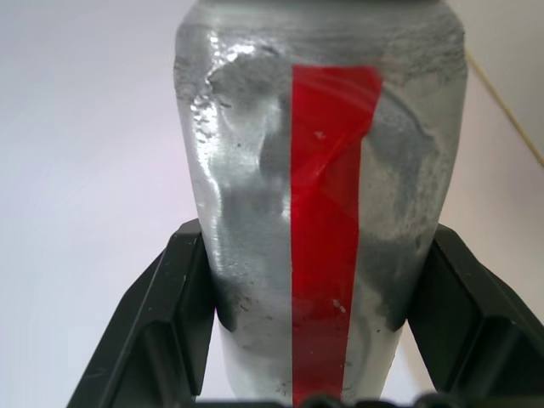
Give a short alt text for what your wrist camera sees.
Silvery object with red stripe between black gripper fingers
Estimate depth: pixel x=302, y=394. Report lengths in millimeters.
approximately 79 millimeters
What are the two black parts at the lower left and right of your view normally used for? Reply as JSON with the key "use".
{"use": "gripping and holding objects"}
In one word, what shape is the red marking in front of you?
Strip
At what distance from the camera does the spot @ x=322, y=221 appear, in millimeters?
approximately 58 millimeters
Distance, the spot @ x=322, y=221 to pixel x=263, y=305, in millimeters?
approximately 22 millimeters
